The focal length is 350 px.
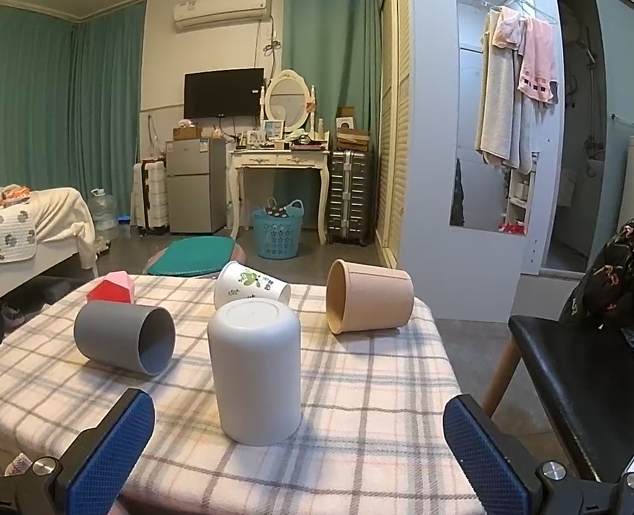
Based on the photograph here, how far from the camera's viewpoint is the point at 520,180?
4.371 ft

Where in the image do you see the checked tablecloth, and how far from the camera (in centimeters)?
[356, 422], 27.0 centimeters

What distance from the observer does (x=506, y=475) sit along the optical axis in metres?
0.06

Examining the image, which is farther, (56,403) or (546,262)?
(546,262)

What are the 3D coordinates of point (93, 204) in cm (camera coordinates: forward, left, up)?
(252.9, 189.6, 50.4)

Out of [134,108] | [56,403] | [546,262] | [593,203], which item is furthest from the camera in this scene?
[134,108]

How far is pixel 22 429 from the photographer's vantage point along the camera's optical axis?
20.3 cm

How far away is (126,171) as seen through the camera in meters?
3.10

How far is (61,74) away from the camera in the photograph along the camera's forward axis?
2.57m

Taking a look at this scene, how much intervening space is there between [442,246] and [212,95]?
237.5 centimetres

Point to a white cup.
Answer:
(255, 374)

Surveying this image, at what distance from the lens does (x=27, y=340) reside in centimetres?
34.3

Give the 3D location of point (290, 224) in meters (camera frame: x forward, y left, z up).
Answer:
(2.181, 0.163, 0.210)

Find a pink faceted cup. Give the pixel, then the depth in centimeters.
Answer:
(112, 287), 38.8 centimeters

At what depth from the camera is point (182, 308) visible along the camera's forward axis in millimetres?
463

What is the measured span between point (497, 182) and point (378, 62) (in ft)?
5.75

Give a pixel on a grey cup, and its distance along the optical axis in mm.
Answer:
(125, 331), 288 mm

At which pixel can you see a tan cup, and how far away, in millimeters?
(368, 296), 381 millimeters

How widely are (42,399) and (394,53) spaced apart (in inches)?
90.61

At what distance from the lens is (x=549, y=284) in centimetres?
144.4

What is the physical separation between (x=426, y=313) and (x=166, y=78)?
3.29m

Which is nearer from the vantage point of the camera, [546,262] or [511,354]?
[511,354]
